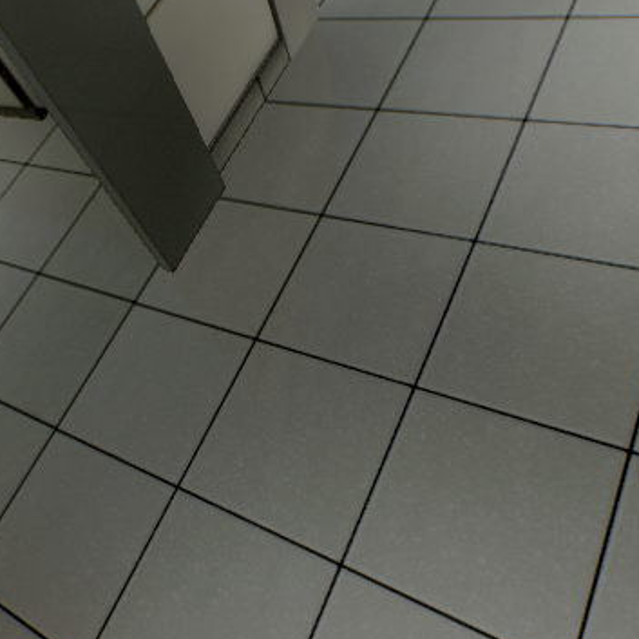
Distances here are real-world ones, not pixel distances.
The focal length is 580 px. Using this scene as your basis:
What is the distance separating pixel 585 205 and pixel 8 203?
2.22 meters

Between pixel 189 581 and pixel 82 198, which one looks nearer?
pixel 189 581

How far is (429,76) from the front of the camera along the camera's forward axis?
2.23 m

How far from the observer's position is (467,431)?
4.90ft

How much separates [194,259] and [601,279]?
4.06ft

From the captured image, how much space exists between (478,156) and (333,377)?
0.88 metres

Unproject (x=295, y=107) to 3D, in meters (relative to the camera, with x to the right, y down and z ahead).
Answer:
(-0.11, -0.81, 2.31)

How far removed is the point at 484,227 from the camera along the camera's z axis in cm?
182

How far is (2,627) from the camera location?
1.44 metres

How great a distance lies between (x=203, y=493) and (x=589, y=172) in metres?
1.45

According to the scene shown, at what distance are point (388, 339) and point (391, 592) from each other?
2.20 ft

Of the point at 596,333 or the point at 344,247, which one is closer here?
the point at 596,333

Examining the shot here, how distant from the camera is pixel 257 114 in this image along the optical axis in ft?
7.69

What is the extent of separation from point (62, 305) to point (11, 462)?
60 centimetres

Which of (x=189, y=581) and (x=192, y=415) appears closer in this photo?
(x=189, y=581)

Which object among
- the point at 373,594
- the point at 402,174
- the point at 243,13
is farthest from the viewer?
the point at 243,13

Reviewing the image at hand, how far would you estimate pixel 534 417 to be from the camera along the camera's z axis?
58.3 inches

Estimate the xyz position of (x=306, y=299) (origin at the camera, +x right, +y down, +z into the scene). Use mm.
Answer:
(-50, -56, 1814)

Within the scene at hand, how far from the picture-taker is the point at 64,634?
140 cm

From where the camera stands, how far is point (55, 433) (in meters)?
1.74

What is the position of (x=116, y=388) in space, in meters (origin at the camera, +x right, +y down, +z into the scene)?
(-0.66, 0.22, 1.79)

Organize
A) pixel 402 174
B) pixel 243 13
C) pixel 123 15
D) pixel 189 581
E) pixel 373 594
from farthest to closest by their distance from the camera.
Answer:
pixel 243 13
pixel 402 174
pixel 123 15
pixel 189 581
pixel 373 594

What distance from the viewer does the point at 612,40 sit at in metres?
2.11
